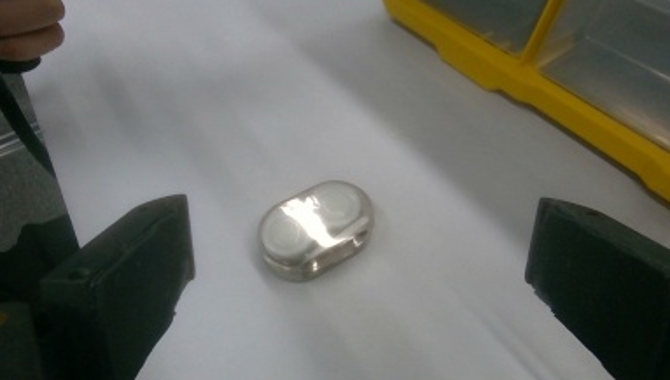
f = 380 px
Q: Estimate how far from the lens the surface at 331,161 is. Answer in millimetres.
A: I'd say 245 mm.
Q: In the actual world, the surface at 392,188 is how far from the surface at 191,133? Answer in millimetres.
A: I get 140 mm.
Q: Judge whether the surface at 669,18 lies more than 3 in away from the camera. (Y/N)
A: Y
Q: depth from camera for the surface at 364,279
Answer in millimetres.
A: I'd estimate 200 mm.
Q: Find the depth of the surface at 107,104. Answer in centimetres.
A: Maybe 27.1 cm.
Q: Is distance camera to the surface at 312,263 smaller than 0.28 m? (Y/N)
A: Y
